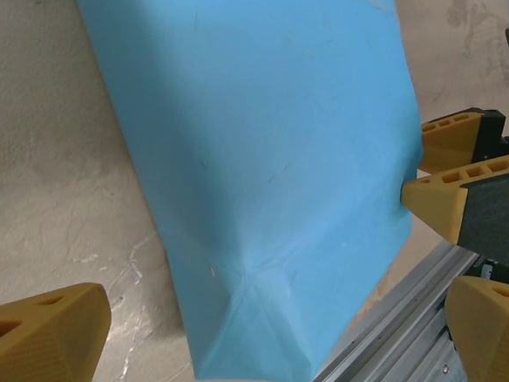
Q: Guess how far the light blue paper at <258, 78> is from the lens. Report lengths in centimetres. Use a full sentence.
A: The light blue paper at <258, 78> lies at roughly 13.2 cm from the camera.
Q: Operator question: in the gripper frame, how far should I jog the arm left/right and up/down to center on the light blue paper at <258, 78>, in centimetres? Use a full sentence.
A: The sideways and vertical offset from the gripper's axis to the light blue paper at <258, 78> is 0.6 cm to the left and 4.6 cm up.
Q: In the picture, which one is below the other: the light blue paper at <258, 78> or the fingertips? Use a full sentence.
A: In the picture, the fingertips are below the light blue paper at <258, 78>.
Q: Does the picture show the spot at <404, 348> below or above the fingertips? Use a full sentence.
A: In the picture, the spot at <404, 348> is below the fingertips.
